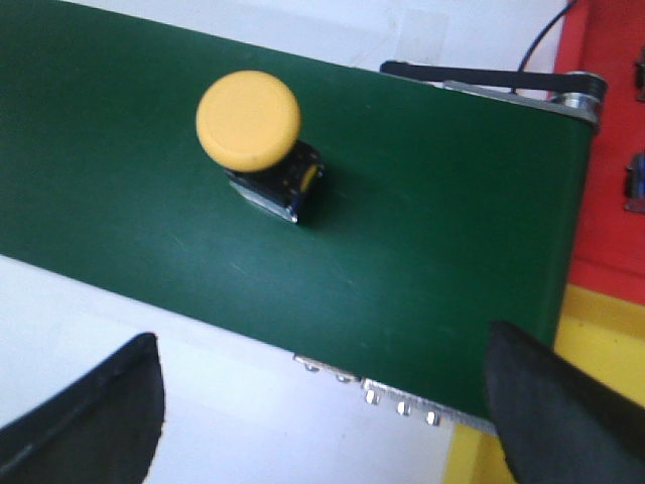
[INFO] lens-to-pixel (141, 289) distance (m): 0.244
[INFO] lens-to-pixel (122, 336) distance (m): 0.311
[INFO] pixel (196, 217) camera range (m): 0.251
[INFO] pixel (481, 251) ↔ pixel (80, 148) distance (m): 0.213
